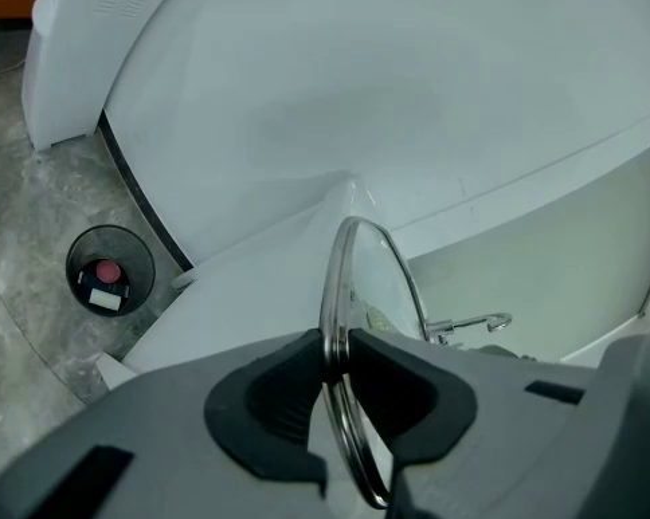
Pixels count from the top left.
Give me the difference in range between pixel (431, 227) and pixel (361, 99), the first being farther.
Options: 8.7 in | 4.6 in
4.6 in
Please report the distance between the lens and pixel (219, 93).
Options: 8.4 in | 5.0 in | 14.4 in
14.4 in
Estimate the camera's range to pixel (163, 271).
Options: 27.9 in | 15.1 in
27.9 in
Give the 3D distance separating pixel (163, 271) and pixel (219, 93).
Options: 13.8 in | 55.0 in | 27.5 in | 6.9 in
27.5 in
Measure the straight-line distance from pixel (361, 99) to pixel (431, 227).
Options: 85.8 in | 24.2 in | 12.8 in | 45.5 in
12.8 in
